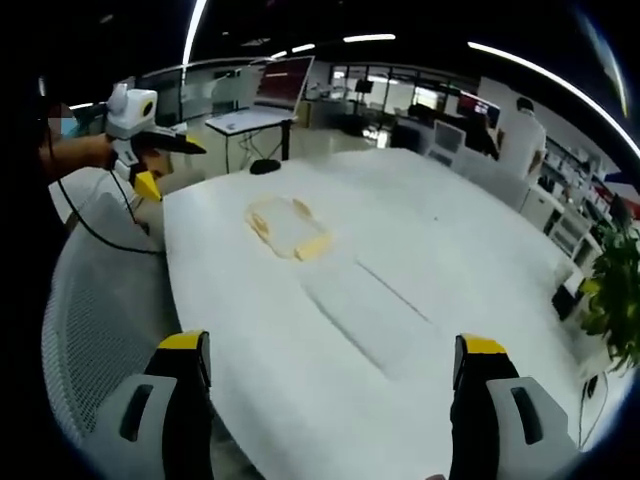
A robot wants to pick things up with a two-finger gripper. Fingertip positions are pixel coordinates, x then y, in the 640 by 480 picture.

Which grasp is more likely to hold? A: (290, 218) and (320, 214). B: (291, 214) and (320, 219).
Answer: A

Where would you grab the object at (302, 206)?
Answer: [[288, 205], [316, 224]]

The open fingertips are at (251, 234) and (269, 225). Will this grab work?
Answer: Yes

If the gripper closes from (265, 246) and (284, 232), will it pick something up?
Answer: No

